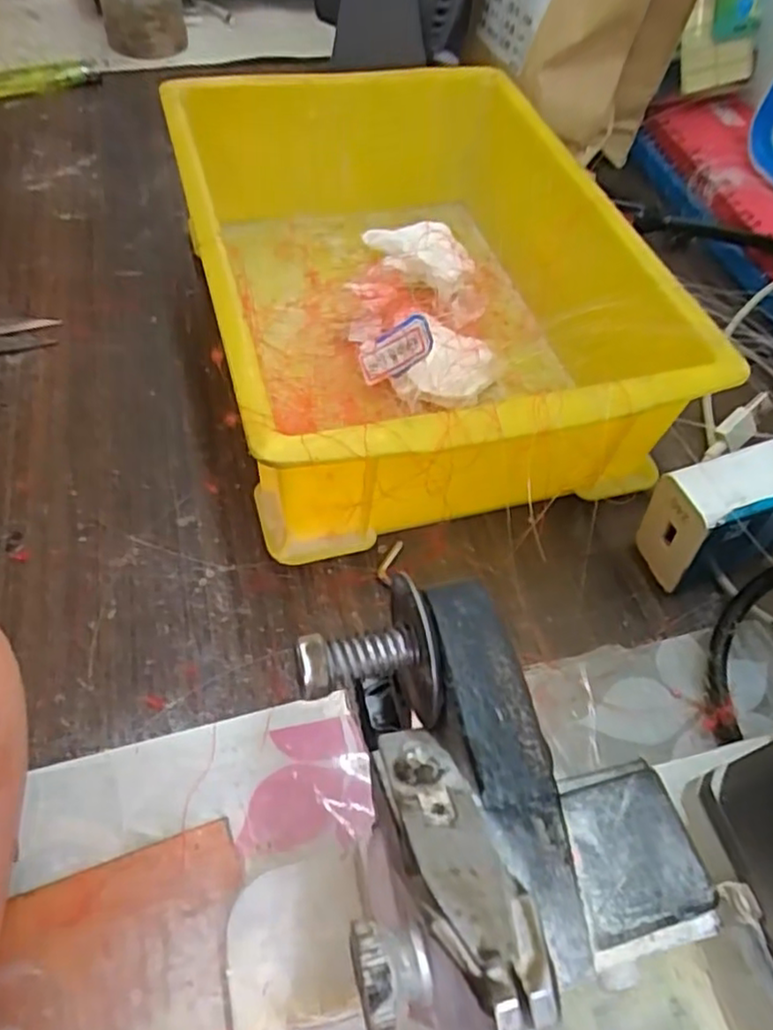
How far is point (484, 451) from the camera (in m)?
0.263
